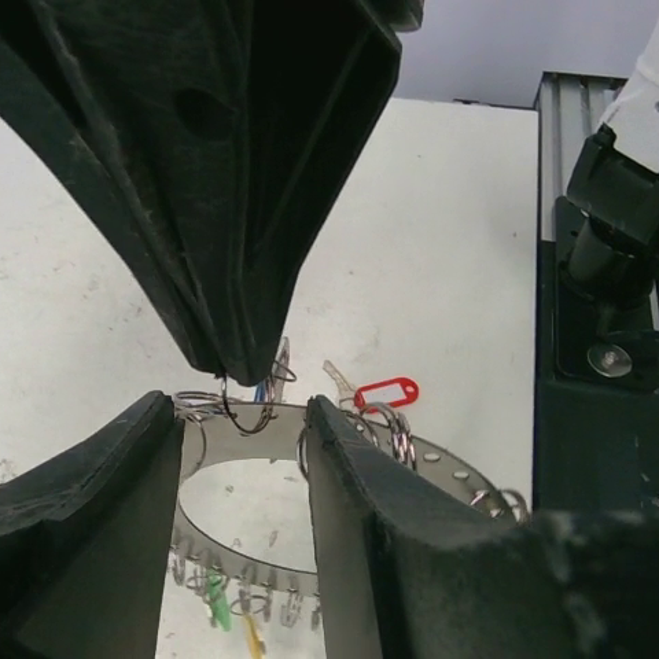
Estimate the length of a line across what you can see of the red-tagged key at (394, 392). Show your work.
Physical size: about 4.8 cm
Opposite edges: (356, 402), (417, 387)
Size in the image = sqrt((417 - 356)^2 + (402 - 387)^2) = 63 px
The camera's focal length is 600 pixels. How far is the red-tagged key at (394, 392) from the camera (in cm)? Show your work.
Depth = focal length * physical size / size in the image = 600 * 4.8 / 63 = 45.7 cm
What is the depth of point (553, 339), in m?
0.454
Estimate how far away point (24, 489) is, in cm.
8.5
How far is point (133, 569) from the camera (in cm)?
9.5
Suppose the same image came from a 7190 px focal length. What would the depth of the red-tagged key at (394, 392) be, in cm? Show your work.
Depth = focal length * physical size / size in the image = 7190 * 4.8 / 63 = 547.8 cm
